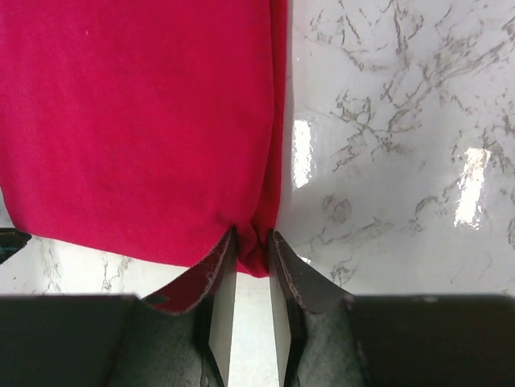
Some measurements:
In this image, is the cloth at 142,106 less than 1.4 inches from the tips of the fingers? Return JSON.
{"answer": false}
